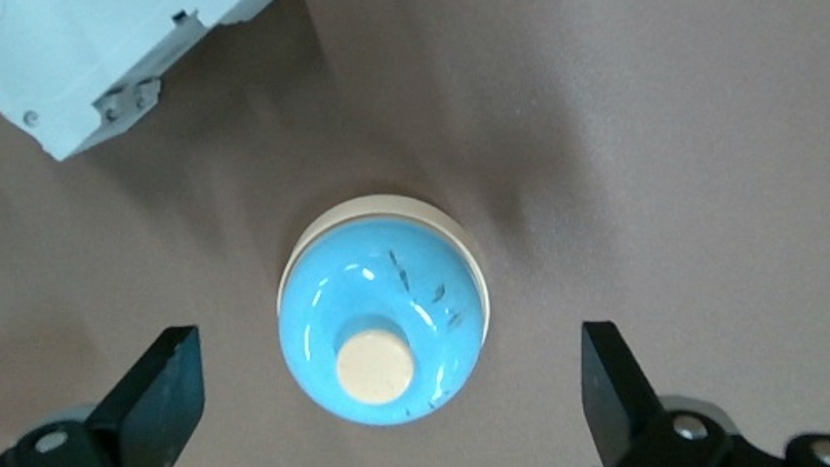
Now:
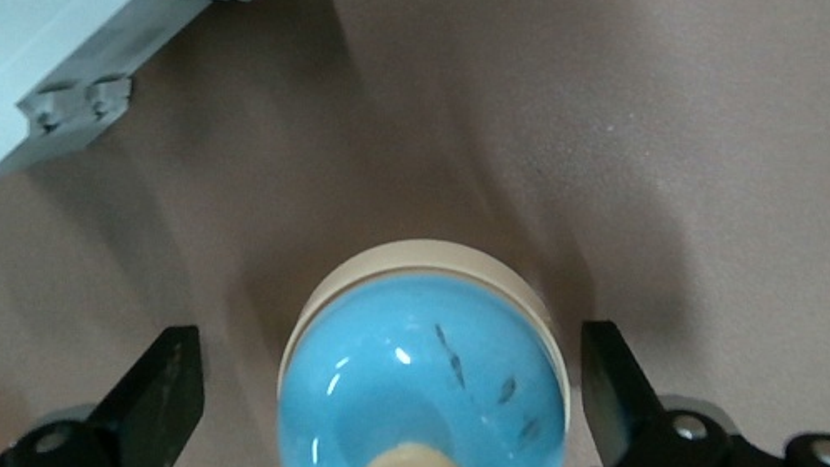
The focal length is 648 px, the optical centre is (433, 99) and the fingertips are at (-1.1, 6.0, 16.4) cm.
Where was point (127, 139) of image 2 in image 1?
[158, 123]
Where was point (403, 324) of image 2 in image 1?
[367, 253]
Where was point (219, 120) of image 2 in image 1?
[227, 108]
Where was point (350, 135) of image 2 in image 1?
[326, 117]
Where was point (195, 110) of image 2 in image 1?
[208, 101]
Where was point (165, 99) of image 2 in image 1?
[185, 93]
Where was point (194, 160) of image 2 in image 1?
[209, 138]
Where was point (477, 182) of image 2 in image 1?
[421, 150]
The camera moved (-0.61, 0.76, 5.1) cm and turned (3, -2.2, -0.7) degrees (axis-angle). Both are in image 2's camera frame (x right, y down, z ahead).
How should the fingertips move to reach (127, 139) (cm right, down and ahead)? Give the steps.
In image 1: (158, 123)
Lens distortion: small
With the camera's turn undone = (158, 123) rotated by (-3, 2.2, 0.7) degrees = (186, 153)
Parallax in x = 186 - 127 = 59 px
Pixels from centre = 186 - 433 = -247 px
Depth = (focal length * move right - pixels from centre * move ahead) / parallax = (648 * (-0.61) - (-247) * 5.1) / 59 = (-395.28 - (-1259.7)) / 59 = 864.42 / 59 = 14.7 cm
Right of the camera = (x - centre x) * depth / focal length = (127 - 433) * 14.7 / 648 = -6.9 cm
Down from the camera = (y - centre y) * depth / focal length = (139 - 99) * 14.7 / 648 = 0.9 cm
From the fingertips = (right, down, depth) - fingertips = (-6.9, 0.9, 14.7) - (-1.1, 6.0, 16.4) = (-5.8, -5.1, -1.7) cm
Between the fingers? no
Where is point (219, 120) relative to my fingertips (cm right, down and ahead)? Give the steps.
In image 1: (227, 108)
Lens distortion: small
With the camera's turn undone = (227, 108) rotated by (-3, 2.2, 0.7) degrees = (253, 139)
Parallax in x = 253 - 219 = 34 px
Pixels from centre = 253 - 433 = -180 px
Depth = (focal length * move right - pixels from centre * move ahead) / parallax = (648 * (-0.61) - (-180) * 5.1) / 34 = (-395.28 - (-918)) / 34 = 522.72 / 34 = 15.4 cm
Right of the camera = (x - centre x) * depth / focal length = (219 - 433) * 15.4 / 648 = -5.1 cm
Down from the camera = (y - centre y) * depth / focal length = (120 - 99) * 15.4 / 648 = 0.5 cm
From the fingertips = (right, down, depth) - fingertips = (-5.1, 0.5, 15.4) - (-1.1, 6.0, 16.4) = (-4.0, -5.5, -1.0) cm
Between the fingers? no
